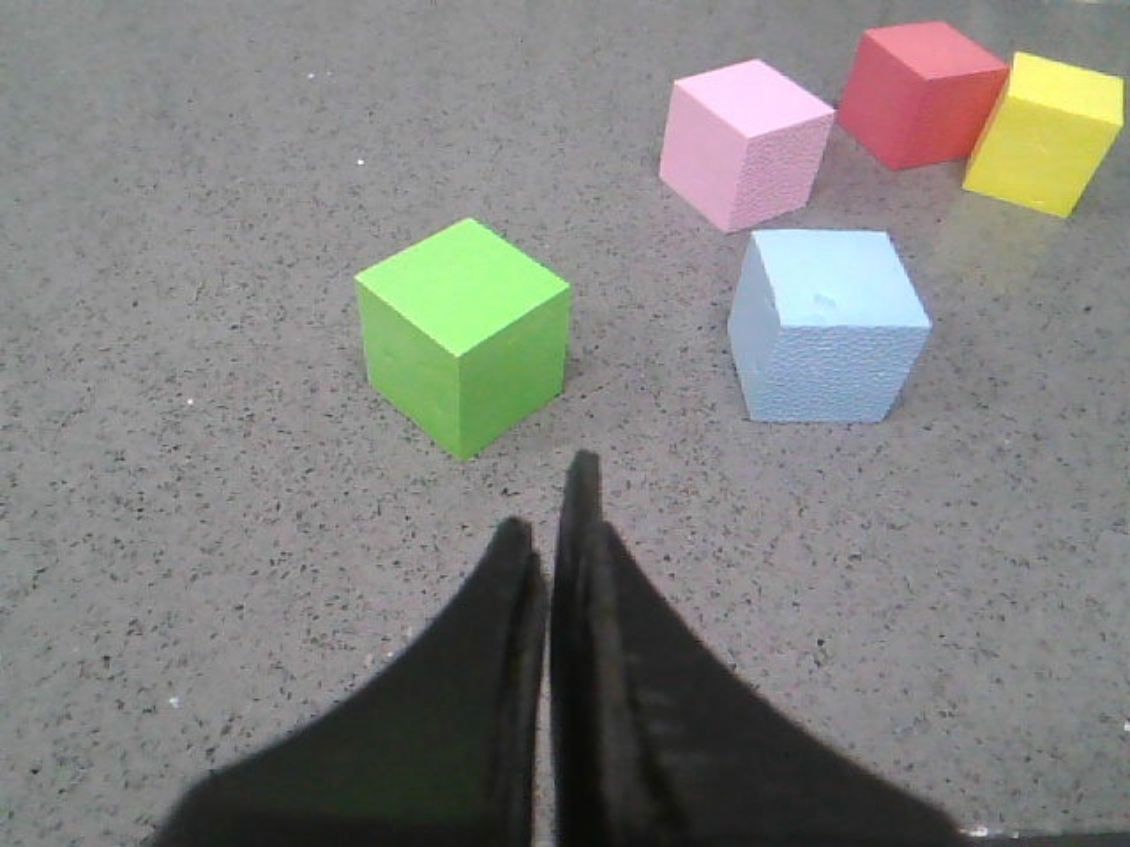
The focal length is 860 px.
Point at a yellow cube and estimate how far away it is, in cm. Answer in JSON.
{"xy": [1053, 124], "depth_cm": 47.2}
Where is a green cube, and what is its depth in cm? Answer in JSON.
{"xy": [465, 318], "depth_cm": 32.2}
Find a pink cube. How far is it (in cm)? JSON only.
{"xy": [747, 131], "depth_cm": 43.3}
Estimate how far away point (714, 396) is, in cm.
39.0
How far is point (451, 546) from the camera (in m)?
0.326
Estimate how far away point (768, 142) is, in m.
0.440
